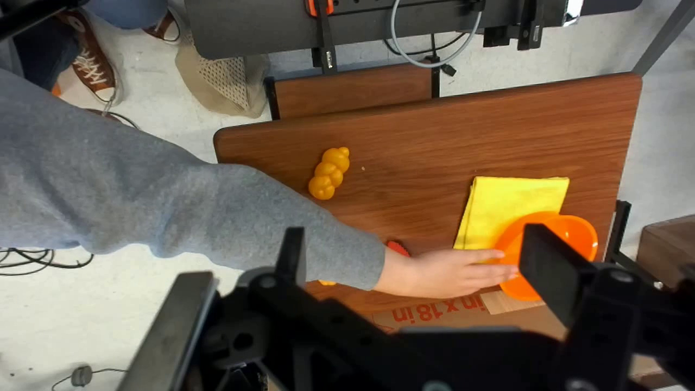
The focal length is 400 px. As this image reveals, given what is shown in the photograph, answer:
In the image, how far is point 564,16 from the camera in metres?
0.536

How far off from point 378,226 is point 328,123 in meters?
0.184

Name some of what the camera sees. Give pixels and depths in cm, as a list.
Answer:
- yellow cloth (512, 201): 63.0 cm
- wood-grained tabletop (413, 158): 58.0 cm

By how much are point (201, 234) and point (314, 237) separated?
0.109m

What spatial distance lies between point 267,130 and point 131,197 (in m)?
0.222

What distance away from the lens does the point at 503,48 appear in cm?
130.0

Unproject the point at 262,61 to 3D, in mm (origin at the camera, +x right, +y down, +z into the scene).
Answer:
(-250, -392, 1156)

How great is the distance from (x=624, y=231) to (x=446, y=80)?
3.168ft

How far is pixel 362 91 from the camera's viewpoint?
3.862 feet

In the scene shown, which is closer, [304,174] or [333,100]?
[304,174]

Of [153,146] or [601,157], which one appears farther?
[601,157]

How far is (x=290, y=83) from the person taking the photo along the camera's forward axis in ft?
3.796

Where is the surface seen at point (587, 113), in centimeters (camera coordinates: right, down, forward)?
(35.2, -12.2, 58.8)

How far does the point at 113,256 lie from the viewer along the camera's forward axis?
4.732 feet

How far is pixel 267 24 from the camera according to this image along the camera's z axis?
504 millimetres

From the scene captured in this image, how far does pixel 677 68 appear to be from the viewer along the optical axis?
1.400 m

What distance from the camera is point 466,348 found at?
91mm
